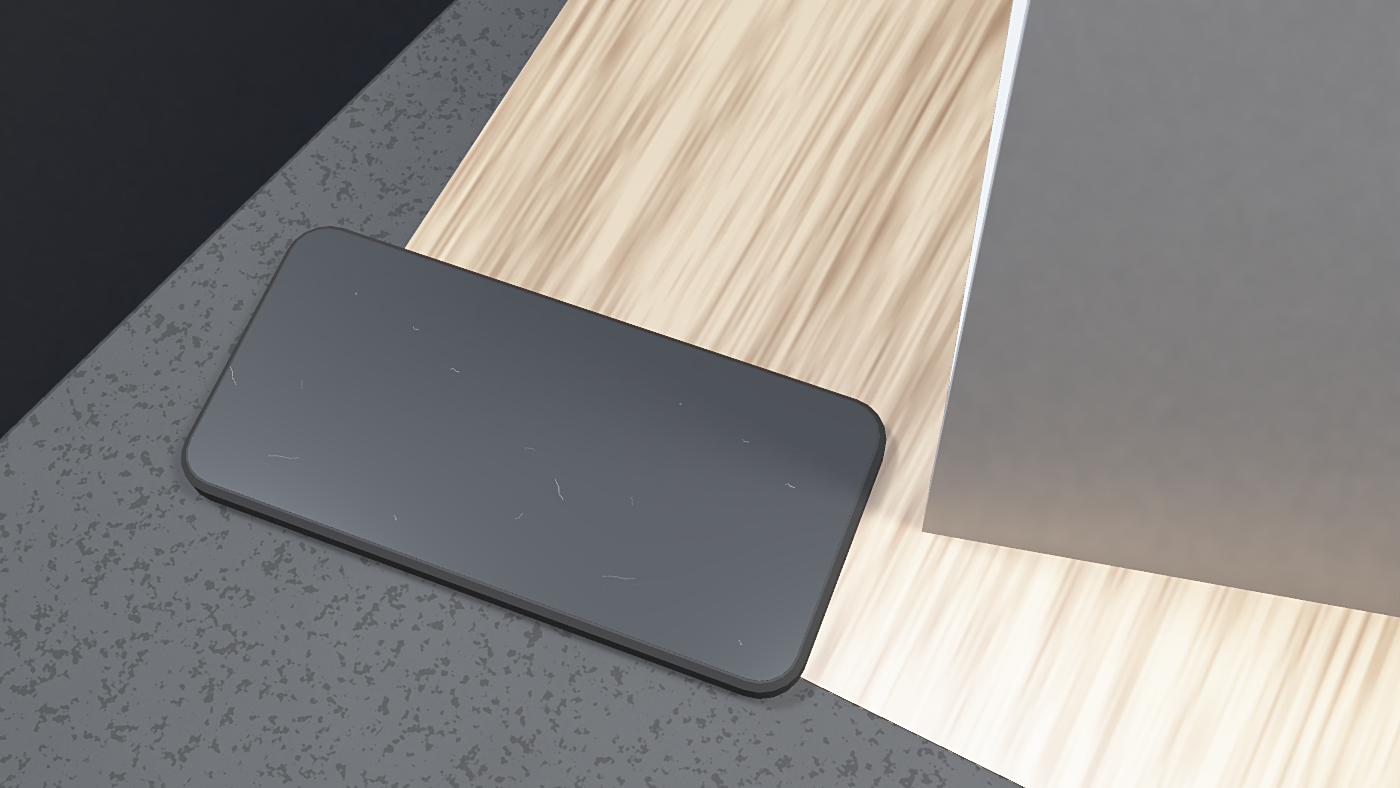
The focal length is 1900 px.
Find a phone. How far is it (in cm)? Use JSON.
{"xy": [541, 458], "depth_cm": 42.0}
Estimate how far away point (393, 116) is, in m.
0.469
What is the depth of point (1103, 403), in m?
0.342
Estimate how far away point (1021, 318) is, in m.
0.319
